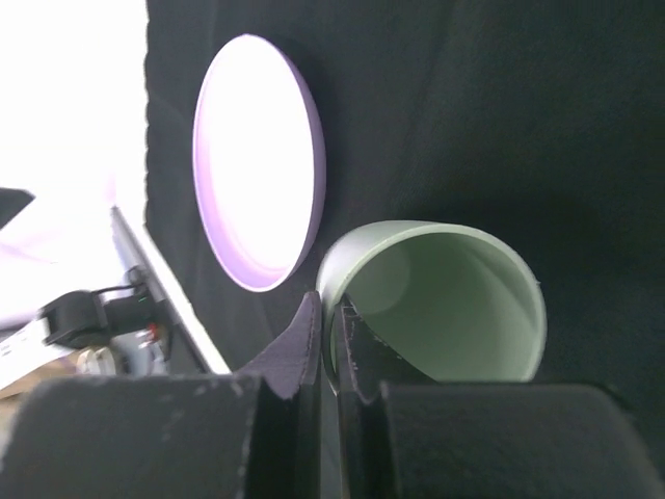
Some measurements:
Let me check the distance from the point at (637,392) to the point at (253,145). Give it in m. about 0.308 metres
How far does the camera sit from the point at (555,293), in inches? about 6.9 inches
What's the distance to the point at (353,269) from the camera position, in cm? about 12.8 centimetres
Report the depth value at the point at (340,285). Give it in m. about 0.128 metres
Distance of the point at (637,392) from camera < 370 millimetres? yes
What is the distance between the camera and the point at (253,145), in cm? about 35.0 centimetres
